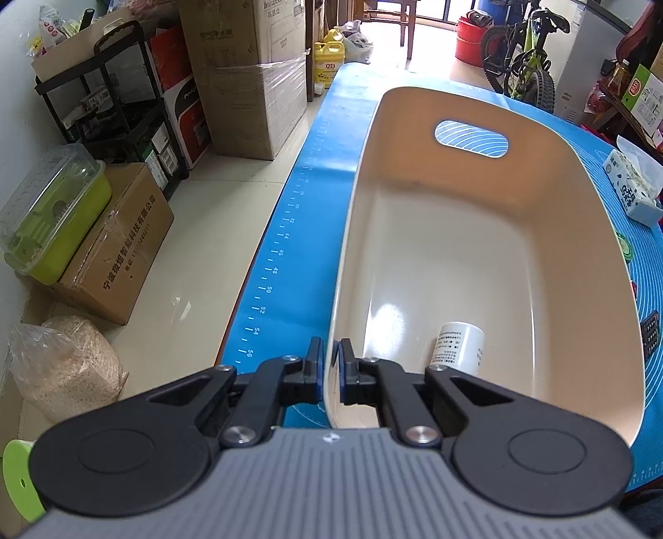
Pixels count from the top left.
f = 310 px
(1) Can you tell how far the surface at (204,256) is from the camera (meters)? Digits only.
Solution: 0.806
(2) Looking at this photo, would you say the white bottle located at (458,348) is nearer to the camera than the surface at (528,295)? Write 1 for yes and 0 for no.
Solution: 1
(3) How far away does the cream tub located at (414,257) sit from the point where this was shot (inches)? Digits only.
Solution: 10.9
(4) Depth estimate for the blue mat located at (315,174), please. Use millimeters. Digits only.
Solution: 337
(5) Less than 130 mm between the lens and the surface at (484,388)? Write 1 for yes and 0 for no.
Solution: 1
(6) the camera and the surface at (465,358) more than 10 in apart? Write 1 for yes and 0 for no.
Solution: 0
